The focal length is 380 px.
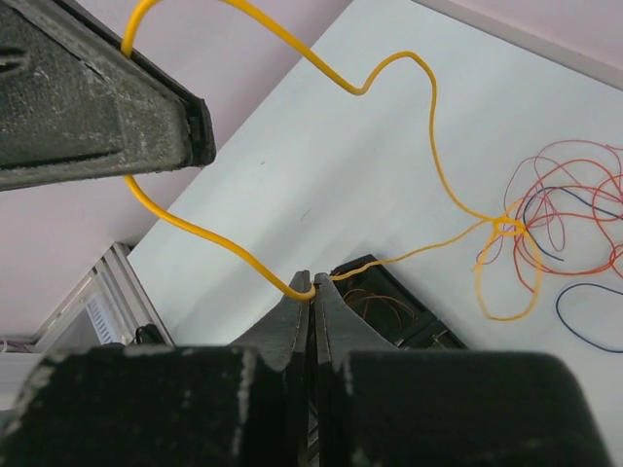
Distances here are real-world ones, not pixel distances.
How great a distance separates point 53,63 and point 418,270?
48.5 centimetres

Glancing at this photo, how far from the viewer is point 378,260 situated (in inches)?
21.19

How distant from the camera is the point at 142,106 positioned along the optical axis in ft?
0.234

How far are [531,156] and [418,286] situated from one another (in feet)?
0.741

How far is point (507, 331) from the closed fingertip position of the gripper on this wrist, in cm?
38.7

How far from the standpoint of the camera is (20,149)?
7.7 centimetres

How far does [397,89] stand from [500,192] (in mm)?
238

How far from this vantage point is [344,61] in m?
0.672

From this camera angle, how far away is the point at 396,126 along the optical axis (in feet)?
1.930

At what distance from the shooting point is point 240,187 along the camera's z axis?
26.93 inches

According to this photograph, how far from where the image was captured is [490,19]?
58.3 cm

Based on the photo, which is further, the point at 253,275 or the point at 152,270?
the point at 152,270

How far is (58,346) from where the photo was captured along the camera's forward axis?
0.766m

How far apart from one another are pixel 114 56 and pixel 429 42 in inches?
25.55

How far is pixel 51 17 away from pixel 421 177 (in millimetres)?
521

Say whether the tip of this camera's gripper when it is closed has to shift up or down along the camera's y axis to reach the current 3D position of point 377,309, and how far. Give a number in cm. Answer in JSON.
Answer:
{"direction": "down", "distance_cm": 8.3}

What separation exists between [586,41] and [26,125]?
635mm

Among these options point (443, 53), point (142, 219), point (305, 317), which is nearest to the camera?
point (305, 317)

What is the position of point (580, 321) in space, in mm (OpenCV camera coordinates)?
(296, 96, 420)

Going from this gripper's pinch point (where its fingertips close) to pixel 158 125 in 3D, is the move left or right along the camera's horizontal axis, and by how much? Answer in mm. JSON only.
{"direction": "left", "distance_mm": 29}

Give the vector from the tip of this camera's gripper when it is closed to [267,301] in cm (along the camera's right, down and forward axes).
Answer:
(-7.4, 8.4, 44.4)

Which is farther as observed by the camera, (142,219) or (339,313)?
(142,219)

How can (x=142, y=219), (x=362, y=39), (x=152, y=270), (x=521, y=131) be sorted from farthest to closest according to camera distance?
1. (x=142, y=219)
2. (x=152, y=270)
3. (x=362, y=39)
4. (x=521, y=131)

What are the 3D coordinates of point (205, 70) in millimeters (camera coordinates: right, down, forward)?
(-191, -288, 658)

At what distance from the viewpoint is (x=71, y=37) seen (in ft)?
0.228

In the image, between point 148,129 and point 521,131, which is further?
point 521,131

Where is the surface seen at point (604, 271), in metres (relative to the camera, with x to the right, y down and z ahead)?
(0.325, 0.041, 0.424)
